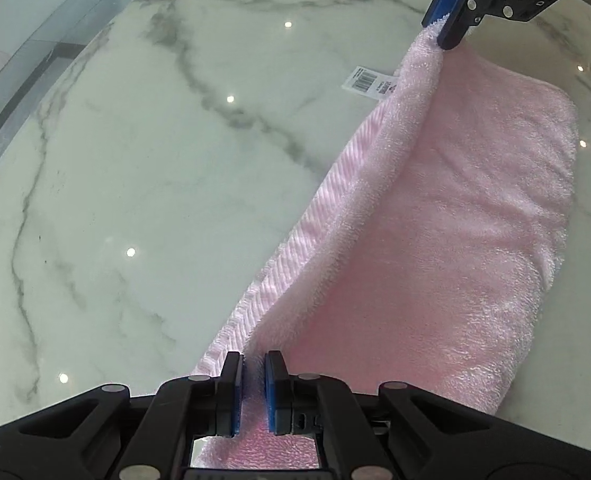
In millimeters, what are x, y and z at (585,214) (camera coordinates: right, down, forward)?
(188, -20, 205)

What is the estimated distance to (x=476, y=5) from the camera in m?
0.184

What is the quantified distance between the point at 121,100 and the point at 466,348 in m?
0.283

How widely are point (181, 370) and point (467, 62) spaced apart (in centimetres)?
27.0

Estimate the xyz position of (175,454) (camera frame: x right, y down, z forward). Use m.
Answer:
(-0.021, 0.039, 0.062)

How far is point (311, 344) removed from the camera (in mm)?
183

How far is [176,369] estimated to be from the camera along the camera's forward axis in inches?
7.91

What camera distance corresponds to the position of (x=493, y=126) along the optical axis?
8.56 inches

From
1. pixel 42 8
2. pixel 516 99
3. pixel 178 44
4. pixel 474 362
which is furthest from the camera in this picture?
pixel 42 8

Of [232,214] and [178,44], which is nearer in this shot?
[232,214]

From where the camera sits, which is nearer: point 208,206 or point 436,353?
point 436,353

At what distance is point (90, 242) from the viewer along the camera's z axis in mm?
230

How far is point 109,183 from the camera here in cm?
24.4

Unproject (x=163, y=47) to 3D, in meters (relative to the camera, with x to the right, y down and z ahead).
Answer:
(-0.103, -0.159, 0.285)

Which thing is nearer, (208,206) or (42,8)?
(208,206)

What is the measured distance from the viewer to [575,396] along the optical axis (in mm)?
170

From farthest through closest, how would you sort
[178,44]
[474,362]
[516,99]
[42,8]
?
[42,8], [178,44], [516,99], [474,362]

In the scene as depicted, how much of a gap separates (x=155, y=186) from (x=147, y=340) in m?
0.097

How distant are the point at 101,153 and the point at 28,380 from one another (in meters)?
0.166

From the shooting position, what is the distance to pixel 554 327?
0.184m

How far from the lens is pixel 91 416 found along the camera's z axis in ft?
0.233

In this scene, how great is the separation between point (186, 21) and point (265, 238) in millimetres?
216

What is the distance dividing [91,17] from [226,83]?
1.048 meters
